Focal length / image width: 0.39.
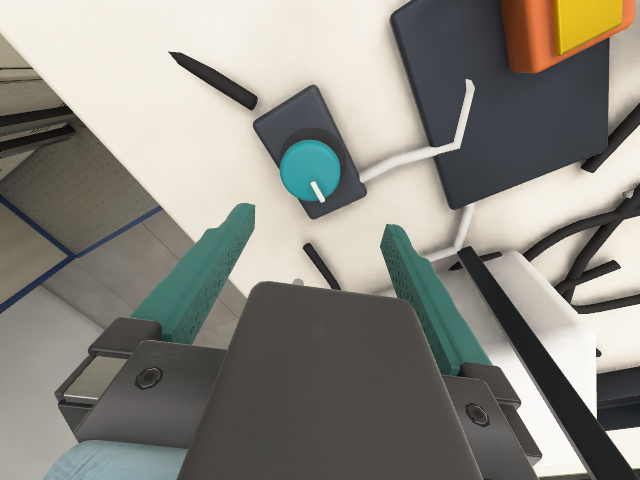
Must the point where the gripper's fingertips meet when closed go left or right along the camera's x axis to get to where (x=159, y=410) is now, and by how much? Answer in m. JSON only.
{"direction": "left", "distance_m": 0.029}

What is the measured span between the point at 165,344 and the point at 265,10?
219mm

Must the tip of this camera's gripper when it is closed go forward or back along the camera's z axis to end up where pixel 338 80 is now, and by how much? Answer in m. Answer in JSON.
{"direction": "forward", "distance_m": 0.035}

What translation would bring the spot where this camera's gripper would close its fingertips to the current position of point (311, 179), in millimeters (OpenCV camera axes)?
(-6, -37, 34)

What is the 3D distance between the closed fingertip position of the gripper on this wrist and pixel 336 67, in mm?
124

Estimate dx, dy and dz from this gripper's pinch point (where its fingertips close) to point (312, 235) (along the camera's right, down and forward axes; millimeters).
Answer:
(-8, 4, 113)

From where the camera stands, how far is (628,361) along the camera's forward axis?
36.3 centimetres

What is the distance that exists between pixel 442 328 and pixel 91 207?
1.233 metres

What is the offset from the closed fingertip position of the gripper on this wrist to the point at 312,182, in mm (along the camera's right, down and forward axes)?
(-5, -34, 31)

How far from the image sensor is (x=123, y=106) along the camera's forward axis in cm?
22.3

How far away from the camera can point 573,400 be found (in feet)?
0.468

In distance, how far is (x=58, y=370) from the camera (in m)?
1.370

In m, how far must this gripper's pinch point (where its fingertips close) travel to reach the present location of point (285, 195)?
0.102

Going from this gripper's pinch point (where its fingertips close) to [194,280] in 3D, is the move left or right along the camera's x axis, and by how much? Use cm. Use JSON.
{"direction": "left", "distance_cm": 4.4}

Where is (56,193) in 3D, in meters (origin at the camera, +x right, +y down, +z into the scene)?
(-0.923, -0.163, 0.939)

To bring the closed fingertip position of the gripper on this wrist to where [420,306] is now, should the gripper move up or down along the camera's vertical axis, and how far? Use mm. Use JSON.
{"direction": "down", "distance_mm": 35}

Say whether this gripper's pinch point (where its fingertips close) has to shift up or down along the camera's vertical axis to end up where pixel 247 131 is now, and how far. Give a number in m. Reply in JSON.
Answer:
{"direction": "up", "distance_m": 0.084}

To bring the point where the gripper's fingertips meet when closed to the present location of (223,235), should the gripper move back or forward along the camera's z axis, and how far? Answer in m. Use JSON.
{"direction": "back", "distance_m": 0.045}

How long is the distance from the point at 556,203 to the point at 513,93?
0.120m

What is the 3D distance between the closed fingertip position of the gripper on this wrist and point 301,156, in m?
0.058
